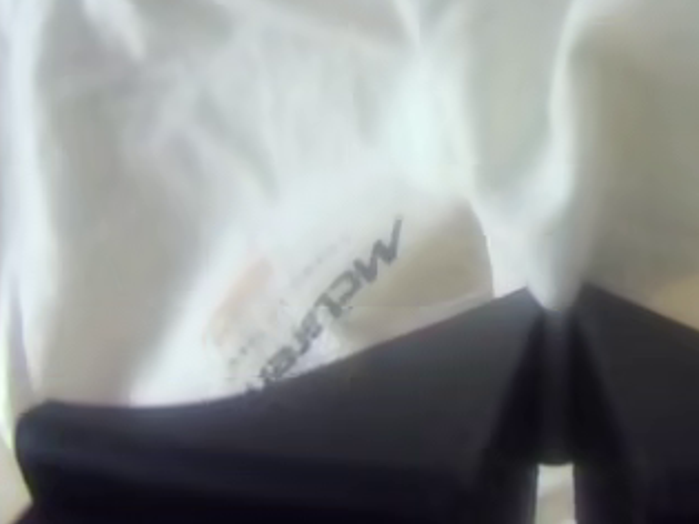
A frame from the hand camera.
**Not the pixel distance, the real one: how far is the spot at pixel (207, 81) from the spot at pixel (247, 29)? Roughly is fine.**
0.02 m

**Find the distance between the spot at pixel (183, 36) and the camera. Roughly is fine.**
0.25 m

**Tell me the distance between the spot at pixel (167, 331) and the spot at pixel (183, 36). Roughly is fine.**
0.10 m

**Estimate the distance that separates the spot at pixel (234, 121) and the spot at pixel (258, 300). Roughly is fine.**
0.06 m

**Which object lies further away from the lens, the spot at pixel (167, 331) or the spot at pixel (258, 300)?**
the spot at pixel (167, 331)

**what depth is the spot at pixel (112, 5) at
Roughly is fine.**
0.26 m

